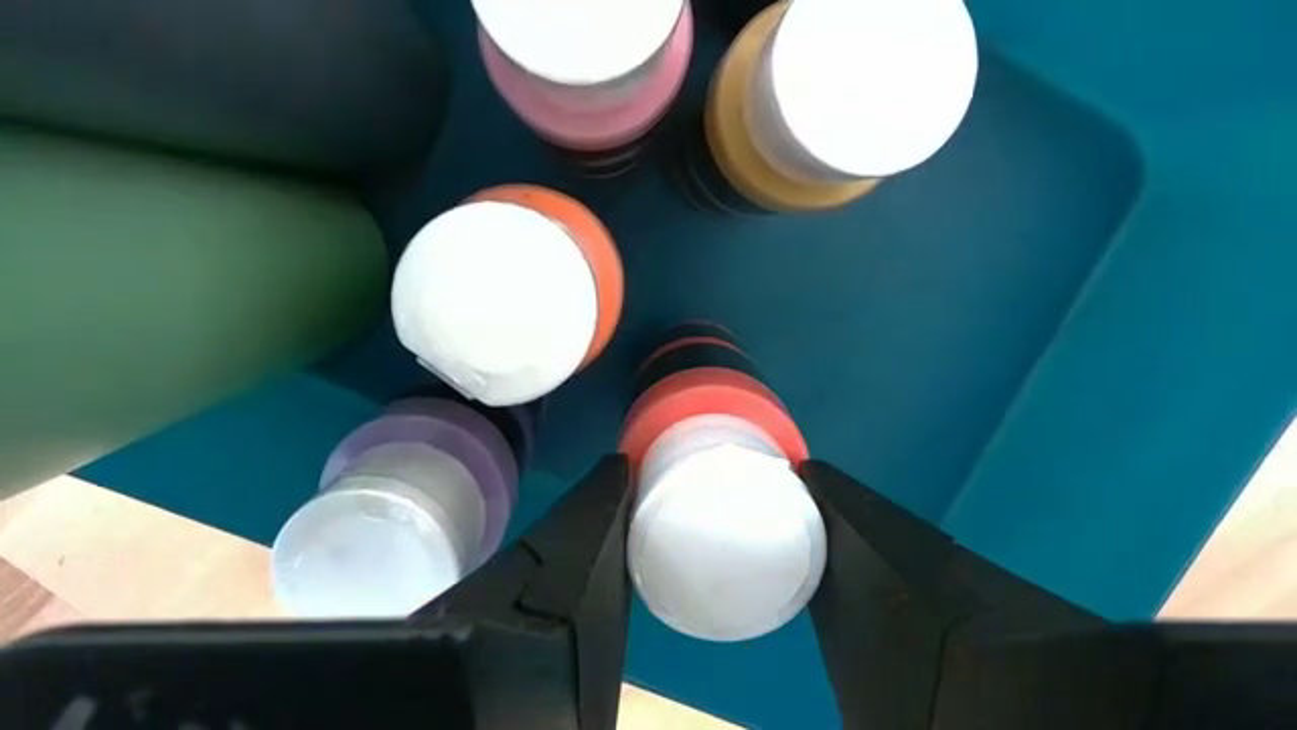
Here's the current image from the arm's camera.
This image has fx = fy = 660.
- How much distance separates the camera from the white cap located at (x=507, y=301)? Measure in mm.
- 84 millimetres
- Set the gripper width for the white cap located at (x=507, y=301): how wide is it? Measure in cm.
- 2.6 centimetres
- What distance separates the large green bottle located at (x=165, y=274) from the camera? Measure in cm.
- 8.0 centimetres
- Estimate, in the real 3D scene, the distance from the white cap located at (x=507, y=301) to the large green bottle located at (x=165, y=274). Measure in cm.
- 4.2 centimetres
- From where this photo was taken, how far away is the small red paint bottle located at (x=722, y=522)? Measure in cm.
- 8.8 centimetres
